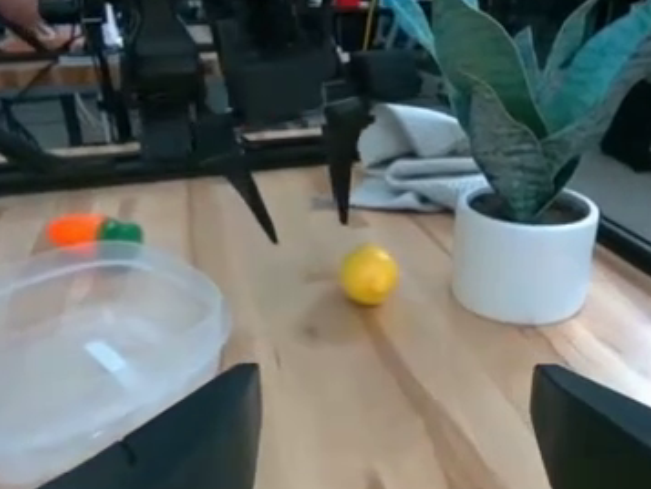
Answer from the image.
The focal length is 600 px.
The estimated width of the yellow lemon at (369,274) is 4.1 centimeters.
Relative to the camera, the white pot at (518,261) sits at a depth of 39.5 centimeters.
The distance from the camera to the yellow lemon at (369,274) is 42.7 centimeters.
